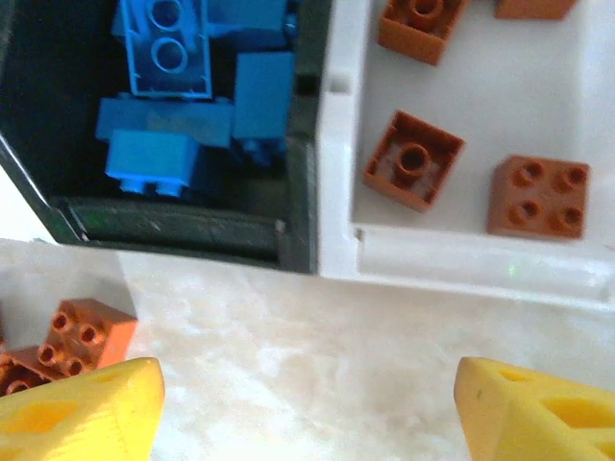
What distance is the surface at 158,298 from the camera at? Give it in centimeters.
19.4 centimeters
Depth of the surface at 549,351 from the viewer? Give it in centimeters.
16.6 centimeters
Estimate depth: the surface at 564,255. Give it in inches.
5.0 inches
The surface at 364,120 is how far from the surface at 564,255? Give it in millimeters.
103 millimeters
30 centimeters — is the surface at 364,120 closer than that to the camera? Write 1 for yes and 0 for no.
1
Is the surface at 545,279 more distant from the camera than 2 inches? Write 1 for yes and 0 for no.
1
